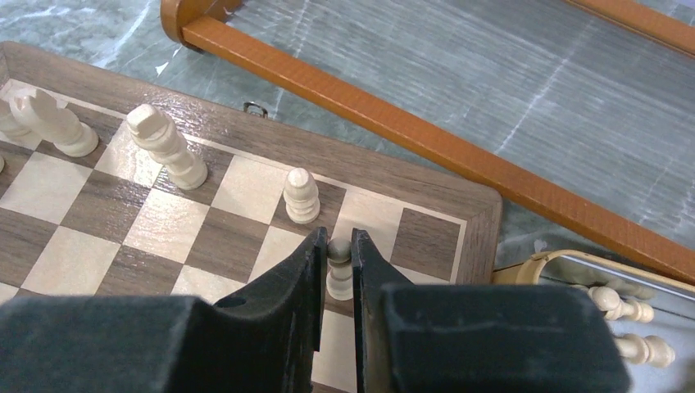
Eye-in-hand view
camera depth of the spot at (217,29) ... 0.210 metres
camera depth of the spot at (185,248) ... 0.166 metres
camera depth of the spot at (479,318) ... 0.033 metres
